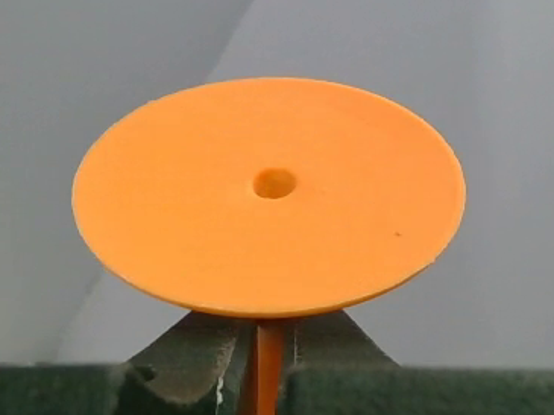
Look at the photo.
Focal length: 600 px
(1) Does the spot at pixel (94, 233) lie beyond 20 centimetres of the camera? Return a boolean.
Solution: false
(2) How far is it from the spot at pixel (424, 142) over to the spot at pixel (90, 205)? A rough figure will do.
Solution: 7 centimetres
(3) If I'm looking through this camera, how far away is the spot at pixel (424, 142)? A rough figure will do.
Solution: 12 centimetres
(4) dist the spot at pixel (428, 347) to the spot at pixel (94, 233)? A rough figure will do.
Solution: 63 centimetres
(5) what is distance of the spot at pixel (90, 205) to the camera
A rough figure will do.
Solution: 11 centimetres
